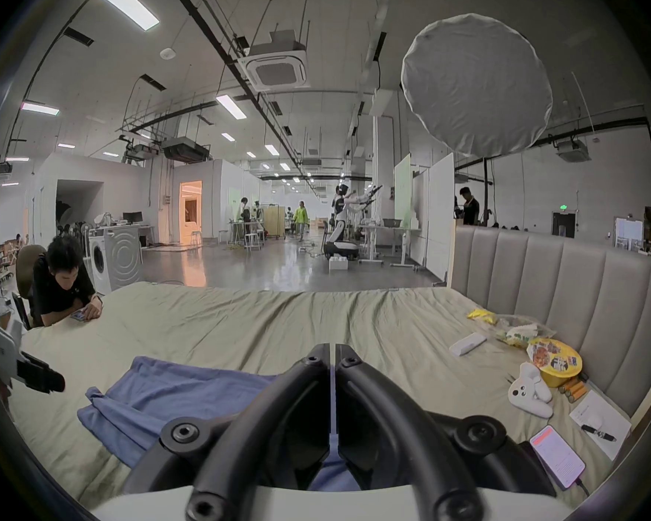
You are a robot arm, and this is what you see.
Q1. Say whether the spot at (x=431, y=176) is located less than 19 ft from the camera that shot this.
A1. yep

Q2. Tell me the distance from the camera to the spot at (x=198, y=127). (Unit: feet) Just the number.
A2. 17.3

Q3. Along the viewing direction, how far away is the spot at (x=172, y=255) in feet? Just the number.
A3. 15.4

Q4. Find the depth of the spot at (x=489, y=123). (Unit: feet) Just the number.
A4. 2.4

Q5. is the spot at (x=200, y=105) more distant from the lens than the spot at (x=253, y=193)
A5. nope

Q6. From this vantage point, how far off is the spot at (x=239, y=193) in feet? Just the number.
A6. 23.6

